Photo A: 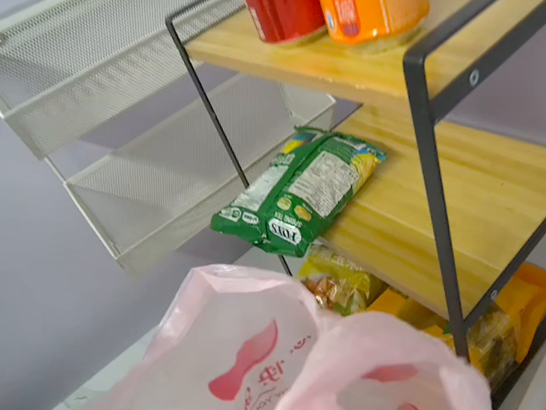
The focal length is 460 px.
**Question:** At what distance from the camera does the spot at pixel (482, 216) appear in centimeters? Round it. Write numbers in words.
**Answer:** thirty-eight centimetres

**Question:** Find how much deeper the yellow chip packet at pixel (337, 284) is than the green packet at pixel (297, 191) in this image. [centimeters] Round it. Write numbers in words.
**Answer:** ten centimetres

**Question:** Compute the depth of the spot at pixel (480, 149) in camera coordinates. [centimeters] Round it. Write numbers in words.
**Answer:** forty-four centimetres

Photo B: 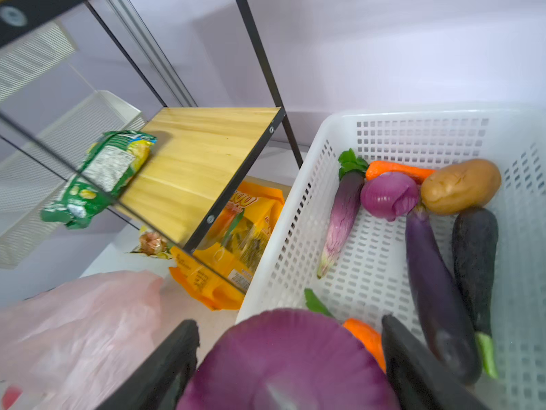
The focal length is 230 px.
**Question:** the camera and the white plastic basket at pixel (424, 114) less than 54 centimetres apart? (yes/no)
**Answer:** yes

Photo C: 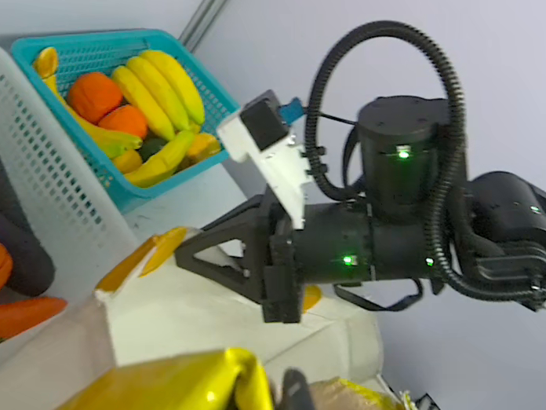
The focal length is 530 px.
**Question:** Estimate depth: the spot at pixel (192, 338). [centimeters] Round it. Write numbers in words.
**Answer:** forty-seven centimetres

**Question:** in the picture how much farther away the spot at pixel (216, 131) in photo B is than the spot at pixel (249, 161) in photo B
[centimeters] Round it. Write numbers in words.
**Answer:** six centimetres

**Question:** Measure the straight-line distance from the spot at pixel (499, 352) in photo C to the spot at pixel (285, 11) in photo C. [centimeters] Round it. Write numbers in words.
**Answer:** sixty-three centimetres

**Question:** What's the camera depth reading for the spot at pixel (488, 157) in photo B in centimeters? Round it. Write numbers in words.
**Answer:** twenty-eight centimetres

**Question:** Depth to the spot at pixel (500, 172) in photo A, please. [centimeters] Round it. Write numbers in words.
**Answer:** forty-one centimetres

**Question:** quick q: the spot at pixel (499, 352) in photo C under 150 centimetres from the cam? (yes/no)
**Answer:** yes

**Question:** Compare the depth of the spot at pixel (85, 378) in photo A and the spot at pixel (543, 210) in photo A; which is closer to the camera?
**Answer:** the spot at pixel (543, 210) in photo A

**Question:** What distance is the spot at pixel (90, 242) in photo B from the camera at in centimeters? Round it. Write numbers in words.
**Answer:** fifty-nine centimetres

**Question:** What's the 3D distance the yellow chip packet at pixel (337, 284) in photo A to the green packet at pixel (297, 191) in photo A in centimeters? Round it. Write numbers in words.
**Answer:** sixteen centimetres

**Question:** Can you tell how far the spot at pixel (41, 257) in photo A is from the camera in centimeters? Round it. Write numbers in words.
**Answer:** sixty-five centimetres

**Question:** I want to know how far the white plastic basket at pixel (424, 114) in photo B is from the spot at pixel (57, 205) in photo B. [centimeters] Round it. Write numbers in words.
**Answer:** fifty-two centimetres

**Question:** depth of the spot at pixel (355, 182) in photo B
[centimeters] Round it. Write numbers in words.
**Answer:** thirty-five centimetres

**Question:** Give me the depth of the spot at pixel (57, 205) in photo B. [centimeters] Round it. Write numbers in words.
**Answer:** thirty-four centimetres

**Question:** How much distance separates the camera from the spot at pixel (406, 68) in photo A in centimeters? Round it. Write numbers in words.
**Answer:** twenty-one centimetres

